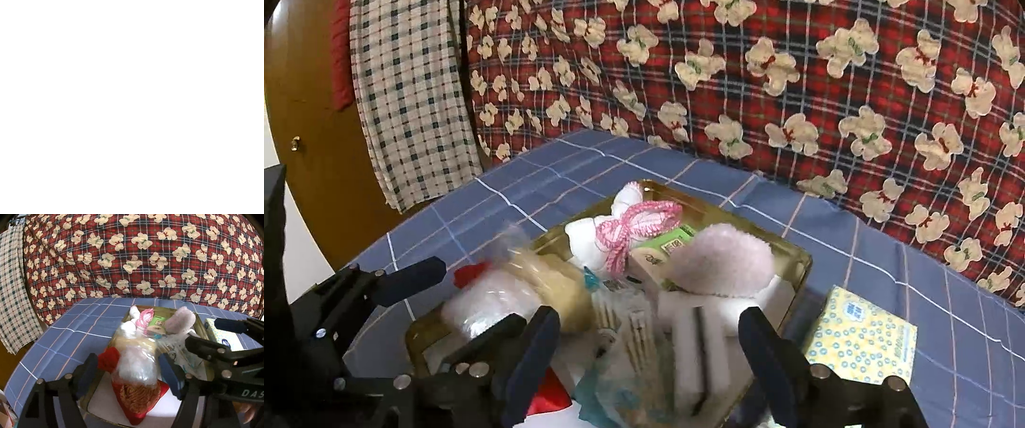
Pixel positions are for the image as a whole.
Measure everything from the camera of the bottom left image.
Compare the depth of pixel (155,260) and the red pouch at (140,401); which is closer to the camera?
red pouch at (140,401)
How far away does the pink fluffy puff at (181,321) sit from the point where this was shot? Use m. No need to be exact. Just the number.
0.20
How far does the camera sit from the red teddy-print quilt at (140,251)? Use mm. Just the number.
343
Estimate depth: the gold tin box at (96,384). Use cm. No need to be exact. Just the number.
14
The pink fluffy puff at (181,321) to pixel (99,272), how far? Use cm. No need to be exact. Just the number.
39
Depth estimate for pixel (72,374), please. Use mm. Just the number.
69
